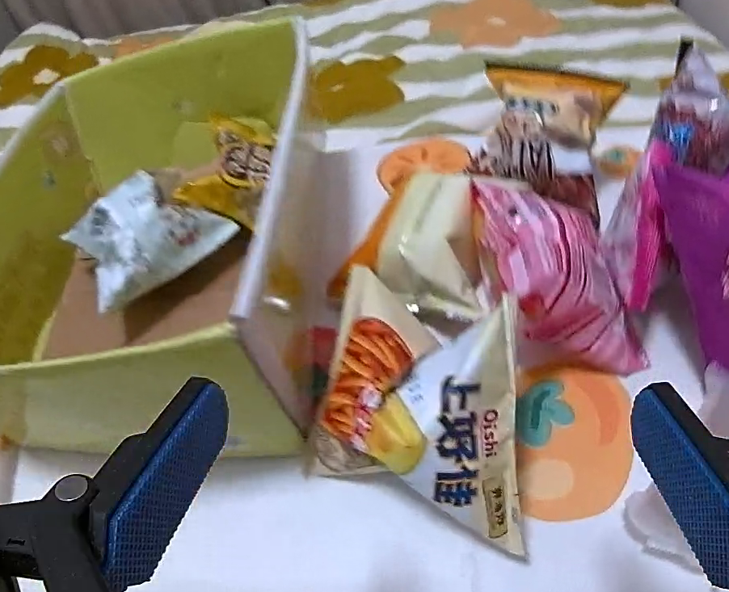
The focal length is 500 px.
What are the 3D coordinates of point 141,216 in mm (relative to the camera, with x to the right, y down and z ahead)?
(-157, -51, 320)

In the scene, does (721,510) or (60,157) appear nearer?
(721,510)

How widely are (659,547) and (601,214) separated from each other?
24.1cm

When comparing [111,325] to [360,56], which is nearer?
[111,325]

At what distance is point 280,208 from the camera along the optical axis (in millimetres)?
232

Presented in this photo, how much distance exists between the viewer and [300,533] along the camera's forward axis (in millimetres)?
245

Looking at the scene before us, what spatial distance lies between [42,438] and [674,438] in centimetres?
32.9

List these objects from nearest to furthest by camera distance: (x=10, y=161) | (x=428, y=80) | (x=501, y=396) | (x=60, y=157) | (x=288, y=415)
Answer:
(x=501, y=396) < (x=288, y=415) < (x=10, y=161) < (x=60, y=157) < (x=428, y=80)

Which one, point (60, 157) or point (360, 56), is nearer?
point (60, 157)

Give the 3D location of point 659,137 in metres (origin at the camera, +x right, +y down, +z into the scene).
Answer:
(0.189, -0.100, 0.268)

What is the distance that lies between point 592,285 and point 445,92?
66.2 cm

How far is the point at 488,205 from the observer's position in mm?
264

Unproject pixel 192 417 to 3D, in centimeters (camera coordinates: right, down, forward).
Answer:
(-3.5, 2.5, 9.6)

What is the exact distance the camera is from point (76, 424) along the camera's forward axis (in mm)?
234

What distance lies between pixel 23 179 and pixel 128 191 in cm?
12.3

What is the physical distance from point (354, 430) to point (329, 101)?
74.1cm

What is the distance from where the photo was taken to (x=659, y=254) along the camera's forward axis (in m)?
0.23

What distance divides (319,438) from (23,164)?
0.34 metres

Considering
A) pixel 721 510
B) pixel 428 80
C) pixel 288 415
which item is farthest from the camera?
pixel 428 80

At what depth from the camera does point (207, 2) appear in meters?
1.31

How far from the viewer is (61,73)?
1.03 meters

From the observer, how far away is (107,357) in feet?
0.59

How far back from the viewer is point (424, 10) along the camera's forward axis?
39.49 inches
